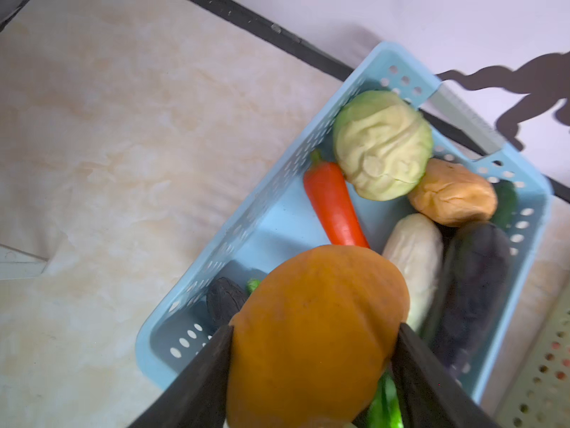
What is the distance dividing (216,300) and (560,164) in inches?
18.83

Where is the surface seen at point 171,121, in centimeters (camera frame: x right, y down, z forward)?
(-11.5, -8.9, 25.5)

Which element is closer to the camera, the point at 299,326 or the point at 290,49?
the point at 299,326

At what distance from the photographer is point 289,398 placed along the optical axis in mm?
72

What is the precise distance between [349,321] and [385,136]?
14.9 centimetres

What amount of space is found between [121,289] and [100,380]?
0.066 m

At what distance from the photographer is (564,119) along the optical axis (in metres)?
0.249

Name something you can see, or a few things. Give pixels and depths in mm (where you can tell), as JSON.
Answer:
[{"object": "orange pumpkin", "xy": [320, 289], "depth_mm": 82}, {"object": "blue basket", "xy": [247, 229]}]

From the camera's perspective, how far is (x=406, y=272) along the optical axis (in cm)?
18.9

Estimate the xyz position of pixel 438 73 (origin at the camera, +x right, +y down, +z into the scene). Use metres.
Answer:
(0.189, -0.161, 0.267)

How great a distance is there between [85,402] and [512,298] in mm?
349

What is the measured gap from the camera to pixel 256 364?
78mm

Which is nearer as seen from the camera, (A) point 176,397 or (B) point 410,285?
(A) point 176,397

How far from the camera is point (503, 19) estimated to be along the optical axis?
0.200 meters

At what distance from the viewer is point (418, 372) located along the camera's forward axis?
64 mm

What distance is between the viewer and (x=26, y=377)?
21.4 cm

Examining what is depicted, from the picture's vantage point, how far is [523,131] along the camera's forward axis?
28.2cm

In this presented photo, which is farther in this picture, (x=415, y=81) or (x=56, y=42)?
(x=56, y=42)
